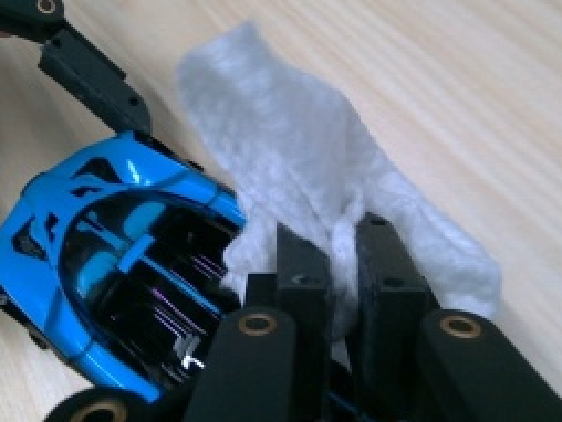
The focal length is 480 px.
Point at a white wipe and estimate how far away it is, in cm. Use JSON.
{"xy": [288, 140], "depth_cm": 9.7}
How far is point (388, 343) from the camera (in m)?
0.074
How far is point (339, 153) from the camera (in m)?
0.101
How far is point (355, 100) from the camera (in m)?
0.182
